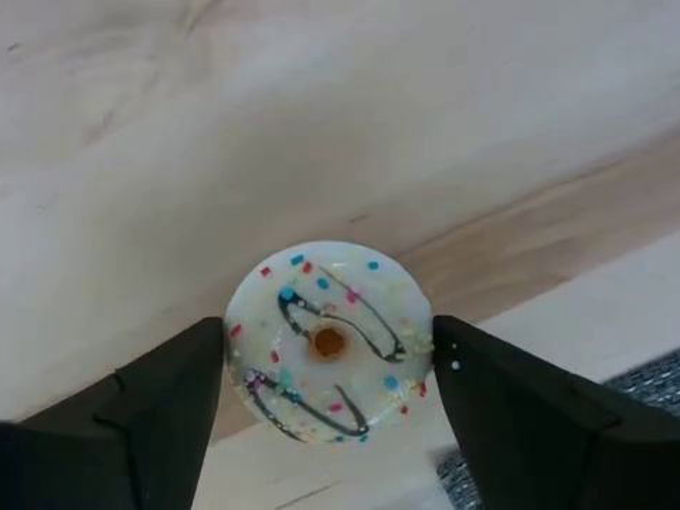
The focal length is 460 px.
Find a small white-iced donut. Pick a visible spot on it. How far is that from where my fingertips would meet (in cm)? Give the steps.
Where the fingertips would meet: pixel (331, 340), depth ≈ 11.0 cm
Small white-iced donut: pixel (329, 310), depth ≈ 10.2 cm
Ahead = object depth − fingertip depth = 10.2 − 11.0 = -0.8 cm
Right of the fingertips ≈ -0.1 cm
Down from the fingertips ≈ -0.8 cm
Straight-line distance = √(ahead² + right² + down²) = √((-0.8)² + (-0.1)² + (-0.8)²) = 1.1 cm
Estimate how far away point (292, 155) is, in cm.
11.2
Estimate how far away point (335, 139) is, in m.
0.111
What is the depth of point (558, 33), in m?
0.105
